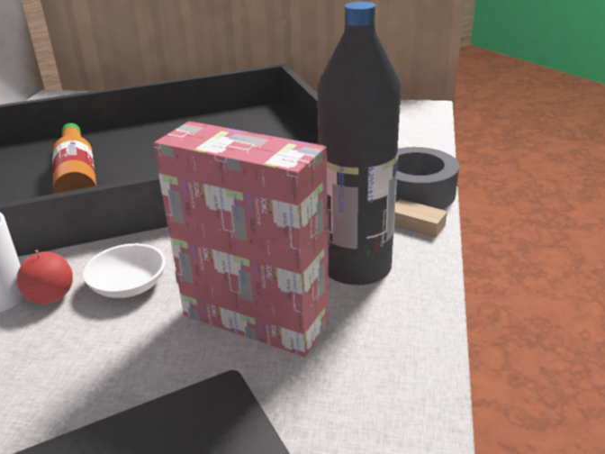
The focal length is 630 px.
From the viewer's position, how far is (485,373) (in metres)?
1.88

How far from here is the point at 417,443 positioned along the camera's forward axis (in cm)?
55.0

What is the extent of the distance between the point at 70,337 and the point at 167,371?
12.9cm

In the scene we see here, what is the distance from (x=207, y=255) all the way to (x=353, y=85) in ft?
0.74

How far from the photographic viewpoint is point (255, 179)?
1.826 feet

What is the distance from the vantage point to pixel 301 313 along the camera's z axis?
61.4 cm

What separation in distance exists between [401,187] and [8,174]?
2.096ft

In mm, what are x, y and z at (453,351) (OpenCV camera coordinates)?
(155, 128, 645)

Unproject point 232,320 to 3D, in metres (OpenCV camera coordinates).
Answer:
(-0.075, 0.100, 0.669)

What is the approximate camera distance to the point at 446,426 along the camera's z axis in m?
0.56

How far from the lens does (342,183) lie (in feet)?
2.22

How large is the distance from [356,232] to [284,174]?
191mm

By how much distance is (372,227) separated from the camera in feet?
2.31

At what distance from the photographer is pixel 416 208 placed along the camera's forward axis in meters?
0.85

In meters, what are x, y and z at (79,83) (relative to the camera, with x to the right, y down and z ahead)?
(-0.523, -0.337, 1.464)

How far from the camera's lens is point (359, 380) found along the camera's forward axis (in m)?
0.61

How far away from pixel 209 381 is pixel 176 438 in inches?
2.74

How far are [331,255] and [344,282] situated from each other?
0.04 meters
